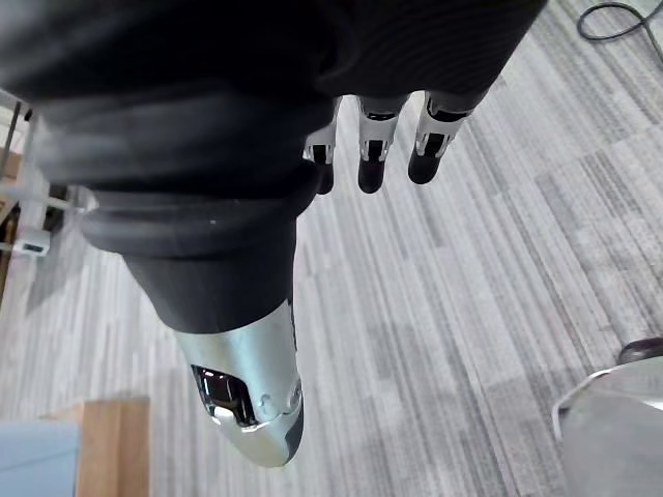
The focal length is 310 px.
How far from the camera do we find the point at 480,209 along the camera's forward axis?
0.627 meters

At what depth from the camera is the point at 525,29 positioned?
0.217ft

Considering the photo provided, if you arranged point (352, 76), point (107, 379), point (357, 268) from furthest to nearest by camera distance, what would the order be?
point (107, 379)
point (357, 268)
point (352, 76)

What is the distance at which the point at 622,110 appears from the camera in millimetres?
556

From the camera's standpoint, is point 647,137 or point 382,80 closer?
point 382,80

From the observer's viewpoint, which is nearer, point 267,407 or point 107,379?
point 267,407

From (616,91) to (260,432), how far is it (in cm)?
81.9

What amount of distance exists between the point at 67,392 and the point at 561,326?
6.197ft

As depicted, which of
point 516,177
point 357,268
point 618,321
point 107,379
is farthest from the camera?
point 107,379

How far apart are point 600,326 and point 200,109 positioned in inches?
25.19

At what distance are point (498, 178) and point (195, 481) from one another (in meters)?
1.079

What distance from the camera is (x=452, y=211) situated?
657 mm

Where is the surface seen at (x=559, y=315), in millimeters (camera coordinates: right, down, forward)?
(387, 93, 515)

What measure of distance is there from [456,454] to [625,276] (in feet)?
1.314

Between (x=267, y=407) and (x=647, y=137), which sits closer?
(x=267, y=407)

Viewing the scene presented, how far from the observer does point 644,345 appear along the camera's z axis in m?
0.457

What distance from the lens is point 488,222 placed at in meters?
0.613

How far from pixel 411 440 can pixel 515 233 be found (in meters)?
0.431

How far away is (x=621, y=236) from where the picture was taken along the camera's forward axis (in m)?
0.511

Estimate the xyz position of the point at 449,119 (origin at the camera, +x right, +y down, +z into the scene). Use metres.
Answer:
(0.051, -0.057, 0.128)

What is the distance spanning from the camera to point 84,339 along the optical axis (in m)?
1.445

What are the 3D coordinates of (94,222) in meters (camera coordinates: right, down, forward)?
(-0.039, -0.006, 0.053)

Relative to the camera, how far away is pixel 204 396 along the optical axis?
69 mm
